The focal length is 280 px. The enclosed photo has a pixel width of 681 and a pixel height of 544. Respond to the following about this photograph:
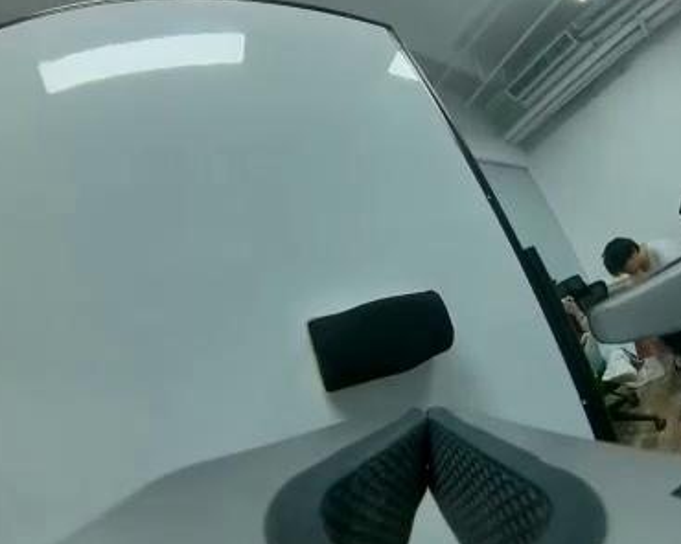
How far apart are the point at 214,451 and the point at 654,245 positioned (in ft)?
7.18

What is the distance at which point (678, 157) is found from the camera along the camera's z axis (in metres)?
1.26

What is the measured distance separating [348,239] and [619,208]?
3.40m

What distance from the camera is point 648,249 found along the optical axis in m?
1.04

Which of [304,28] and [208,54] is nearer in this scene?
[208,54]

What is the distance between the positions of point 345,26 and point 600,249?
11.004 feet

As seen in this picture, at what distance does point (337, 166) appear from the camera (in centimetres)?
28.5

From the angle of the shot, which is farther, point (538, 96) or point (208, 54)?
point (538, 96)

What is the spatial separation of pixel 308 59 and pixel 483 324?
16.55 inches

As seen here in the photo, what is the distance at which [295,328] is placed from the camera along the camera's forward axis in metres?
0.21

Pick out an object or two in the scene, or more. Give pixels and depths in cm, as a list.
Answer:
- eraser (380, 339): 18.9 cm

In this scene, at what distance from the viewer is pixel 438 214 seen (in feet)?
0.98

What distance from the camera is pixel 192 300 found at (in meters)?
0.20

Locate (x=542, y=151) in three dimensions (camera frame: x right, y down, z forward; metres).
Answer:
(2.443, -1.580, 2.700)

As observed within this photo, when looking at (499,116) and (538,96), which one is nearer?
(538,96)

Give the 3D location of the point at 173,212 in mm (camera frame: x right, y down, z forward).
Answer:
(-137, -47, 223)

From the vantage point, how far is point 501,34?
2.05 meters

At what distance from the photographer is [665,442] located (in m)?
0.62
